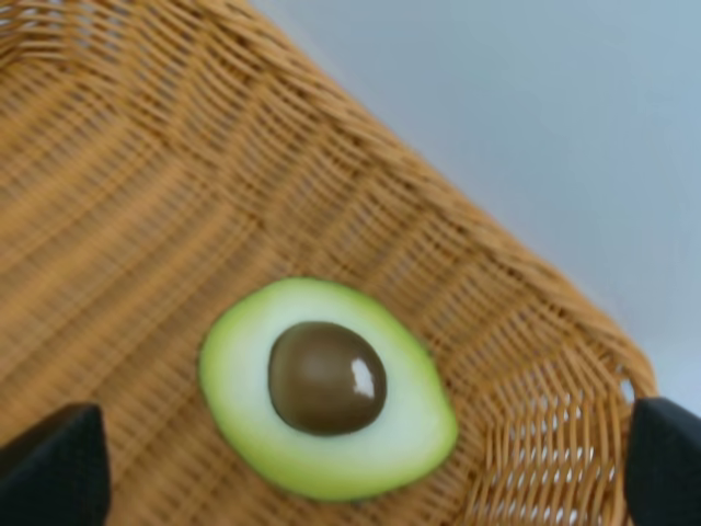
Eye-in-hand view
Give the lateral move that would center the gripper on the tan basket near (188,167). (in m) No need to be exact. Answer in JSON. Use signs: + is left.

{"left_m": 0.07}

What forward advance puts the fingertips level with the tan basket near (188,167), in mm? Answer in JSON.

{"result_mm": 149}

